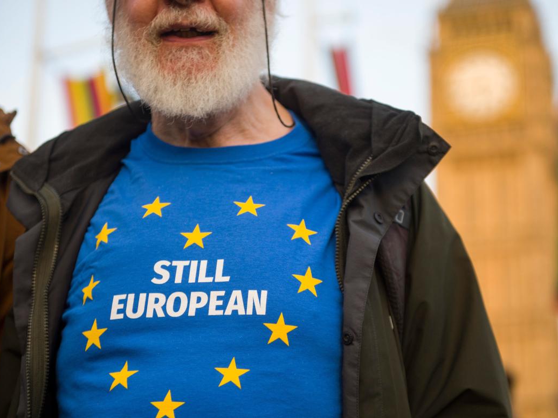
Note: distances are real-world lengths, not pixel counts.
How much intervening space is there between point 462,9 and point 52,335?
3982 cm

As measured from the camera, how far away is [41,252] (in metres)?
2.08

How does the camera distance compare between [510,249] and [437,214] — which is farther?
[510,249]

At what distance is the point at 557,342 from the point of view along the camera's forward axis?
1559 inches

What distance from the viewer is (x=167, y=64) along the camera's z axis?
216 cm

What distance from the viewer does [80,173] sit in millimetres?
2248

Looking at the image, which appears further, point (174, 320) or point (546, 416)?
point (546, 416)

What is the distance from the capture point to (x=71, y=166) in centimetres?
228

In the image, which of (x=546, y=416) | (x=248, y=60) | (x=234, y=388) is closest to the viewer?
(x=234, y=388)

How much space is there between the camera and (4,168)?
227 centimetres

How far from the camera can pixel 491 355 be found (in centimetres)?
200

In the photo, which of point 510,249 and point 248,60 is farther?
point 510,249

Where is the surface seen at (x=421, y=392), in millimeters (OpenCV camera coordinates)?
(319, 411, 2002)

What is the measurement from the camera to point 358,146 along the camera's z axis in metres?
2.16

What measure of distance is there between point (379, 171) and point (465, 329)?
0.41 meters

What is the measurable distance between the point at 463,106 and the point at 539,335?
34.6 feet

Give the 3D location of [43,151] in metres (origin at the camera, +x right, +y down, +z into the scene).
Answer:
(-0.60, -0.15, 2.30)

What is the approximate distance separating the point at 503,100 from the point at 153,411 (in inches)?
1532

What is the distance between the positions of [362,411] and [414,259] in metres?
0.39

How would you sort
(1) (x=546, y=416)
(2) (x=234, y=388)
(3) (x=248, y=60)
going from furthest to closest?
(1) (x=546, y=416)
(3) (x=248, y=60)
(2) (x=234, y=388)

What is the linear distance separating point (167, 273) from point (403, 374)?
558 millimetres

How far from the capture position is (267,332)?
1.88 m

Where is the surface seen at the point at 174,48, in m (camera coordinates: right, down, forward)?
(-0.25, -0.38, 2.15)
